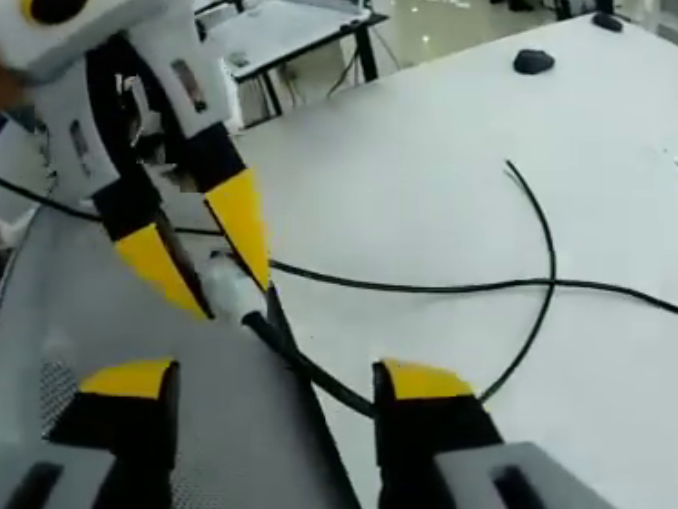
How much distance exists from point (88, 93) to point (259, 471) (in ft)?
0.925

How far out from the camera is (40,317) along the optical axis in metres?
0.182

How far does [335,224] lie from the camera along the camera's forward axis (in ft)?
1.527

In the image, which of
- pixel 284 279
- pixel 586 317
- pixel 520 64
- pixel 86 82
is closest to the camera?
pixel 86 82

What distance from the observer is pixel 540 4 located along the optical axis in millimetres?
2637

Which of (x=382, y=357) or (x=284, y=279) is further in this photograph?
(x=284, y=279)

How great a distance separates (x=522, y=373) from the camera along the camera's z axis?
0.308 meters

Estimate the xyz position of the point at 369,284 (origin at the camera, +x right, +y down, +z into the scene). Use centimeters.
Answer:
(3.3, 3.2, 40.1)

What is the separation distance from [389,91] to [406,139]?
15.7cm

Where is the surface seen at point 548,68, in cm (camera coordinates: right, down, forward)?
(42.7, -33.9, 60.8)

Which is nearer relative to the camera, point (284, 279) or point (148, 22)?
point (148, 22)

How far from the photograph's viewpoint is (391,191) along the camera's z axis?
48.3 centimetres

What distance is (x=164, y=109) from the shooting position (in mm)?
138

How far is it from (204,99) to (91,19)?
0.057m

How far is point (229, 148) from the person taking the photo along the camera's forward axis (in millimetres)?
142

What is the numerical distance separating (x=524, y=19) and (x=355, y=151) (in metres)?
3.171

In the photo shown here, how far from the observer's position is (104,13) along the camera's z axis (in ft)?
0.333

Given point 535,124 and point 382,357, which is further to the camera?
point 535,124

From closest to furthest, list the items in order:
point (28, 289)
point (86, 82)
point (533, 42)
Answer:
point (86, 82)
point (28, 289)
point (533, 42)

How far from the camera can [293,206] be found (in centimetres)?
49.8

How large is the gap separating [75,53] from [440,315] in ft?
1.159

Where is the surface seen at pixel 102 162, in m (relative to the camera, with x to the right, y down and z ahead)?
(-0.095, -0.035, 0.131)

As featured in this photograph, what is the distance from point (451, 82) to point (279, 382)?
58.1cm
